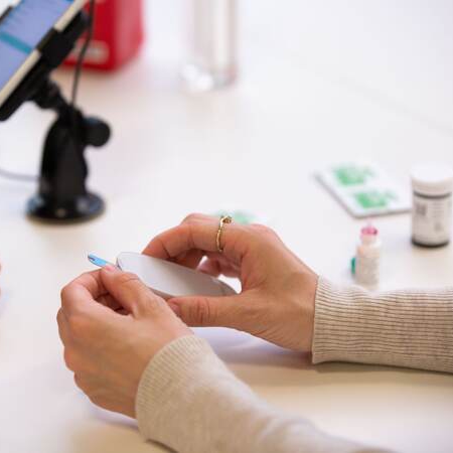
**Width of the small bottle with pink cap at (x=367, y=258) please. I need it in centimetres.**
1.6 centimeters.

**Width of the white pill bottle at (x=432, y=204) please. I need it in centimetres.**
2.7 centimeters.

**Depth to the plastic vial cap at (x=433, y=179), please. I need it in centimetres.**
91.3 centimeters.

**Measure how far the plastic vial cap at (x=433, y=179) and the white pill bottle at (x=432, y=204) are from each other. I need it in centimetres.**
1.9 centimeters.

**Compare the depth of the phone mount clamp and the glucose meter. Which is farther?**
The phone mount clamp.

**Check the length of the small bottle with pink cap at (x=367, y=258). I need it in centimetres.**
4.3 centimeters.

